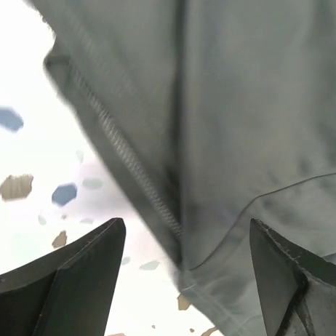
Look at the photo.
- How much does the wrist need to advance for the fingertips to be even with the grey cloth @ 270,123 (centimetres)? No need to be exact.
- The forward offset of the grey cloth @ 270,123 from the gripper's fingertips along the approach axis is 8 centimetres.
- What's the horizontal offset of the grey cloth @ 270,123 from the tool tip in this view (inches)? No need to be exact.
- The side offset from the fingertips to the grey cloth @ 270,123 works out to 2 inches right.
